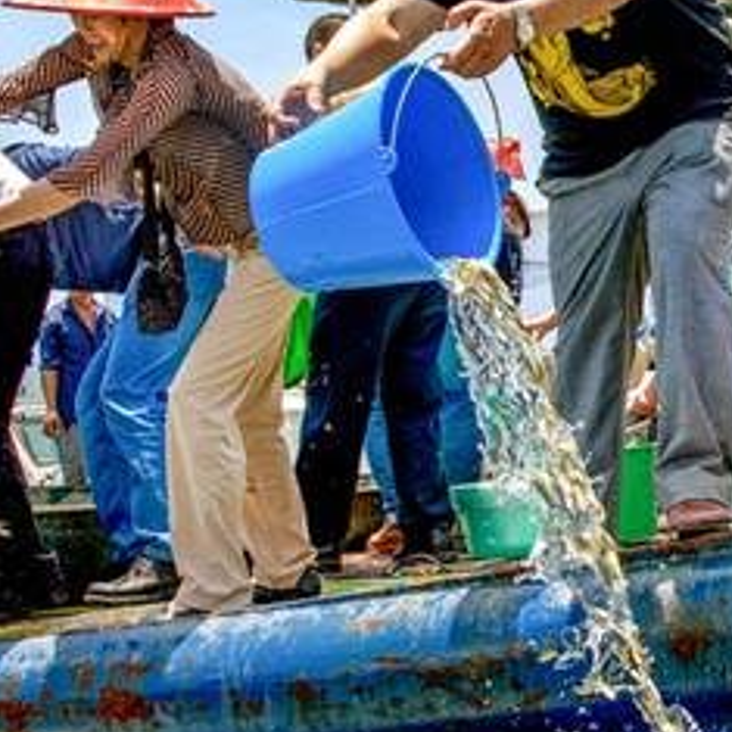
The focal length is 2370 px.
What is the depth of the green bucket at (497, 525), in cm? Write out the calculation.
Edge pixels: (456, 519), (542, 519)
True size: about 17.6 cm
Size in pixels = 542 - 456 = 86 px
Distance from the camera = focal length * true size / size in pixels = 2370 * 17.6 / 86 = 485.0 cm
